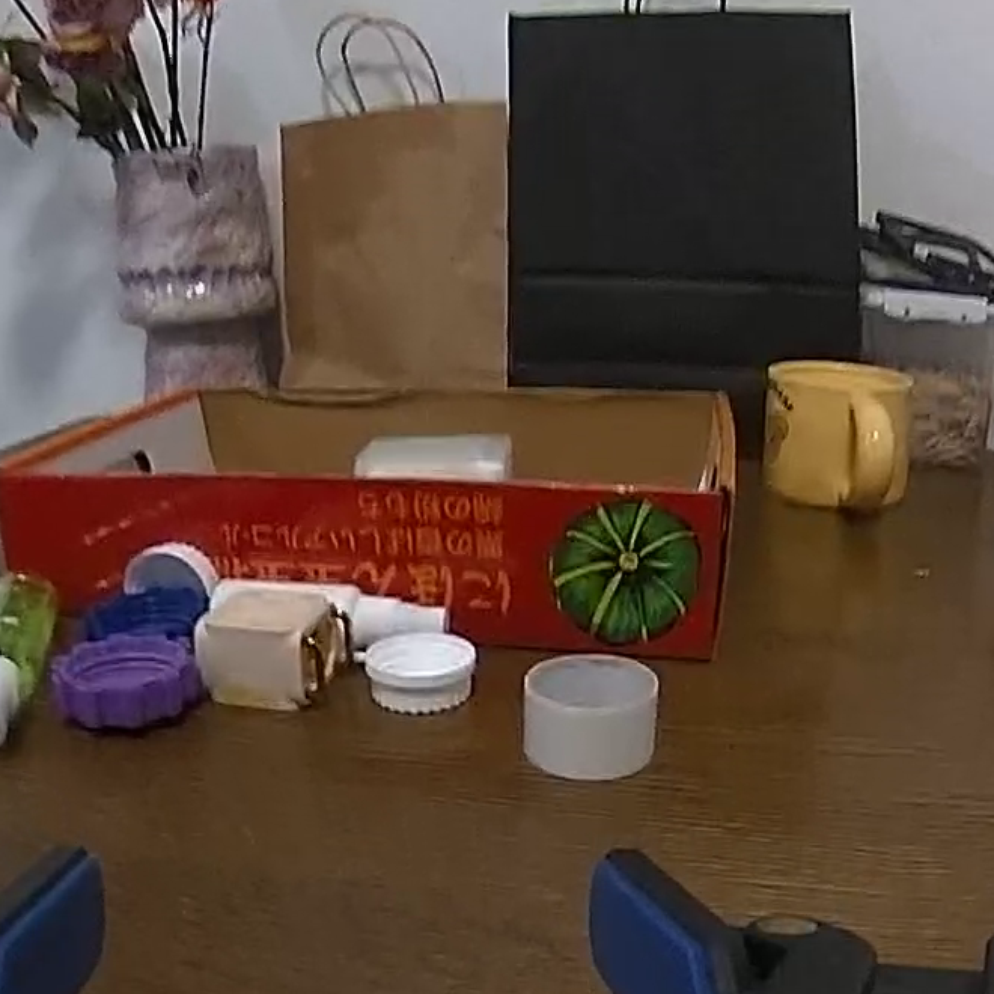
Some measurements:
**Question:** Where, right or left, would the purple lid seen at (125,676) be in a top-bottom flipped copy of the picture?
**Answer:** Left

**Question:** Should the operator aim the camera further right or left to frame the purple lid in the middle?
**Answer:** Left

**Question:** Which fits the blank to make this true, farther from or closer to: 'the purple lid is ___ the camera than the yellow mug'?
**Answer:** Closer to

**Question:** Would the yellow mug survive a crop that discards the right half of the image?
**Answer:** No

